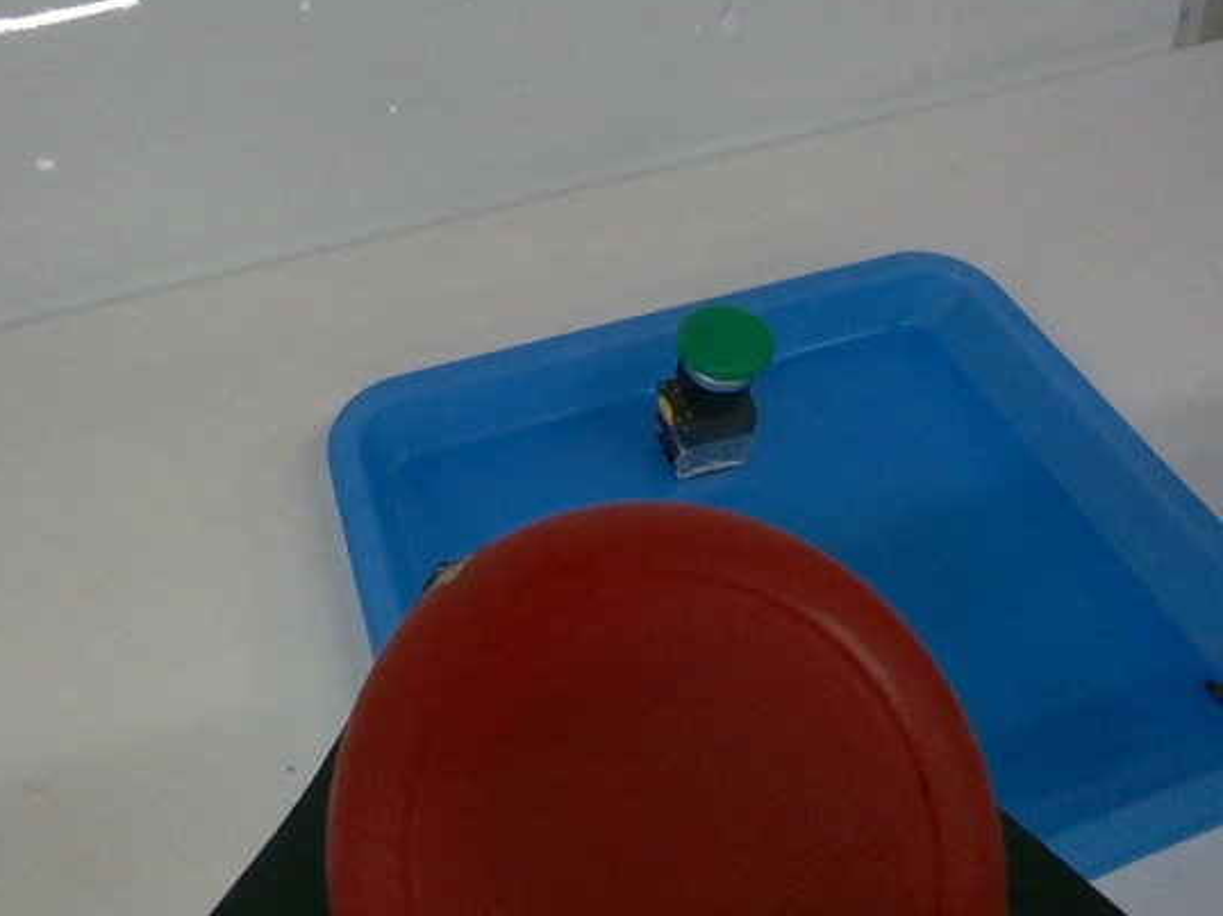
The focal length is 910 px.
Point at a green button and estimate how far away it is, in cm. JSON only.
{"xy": [726, 342], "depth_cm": 35.5}
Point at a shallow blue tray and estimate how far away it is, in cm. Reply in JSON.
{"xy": [937, 448], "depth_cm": 41.4}
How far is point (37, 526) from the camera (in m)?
0.403
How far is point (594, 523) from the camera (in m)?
0.074
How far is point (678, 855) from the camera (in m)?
0.061
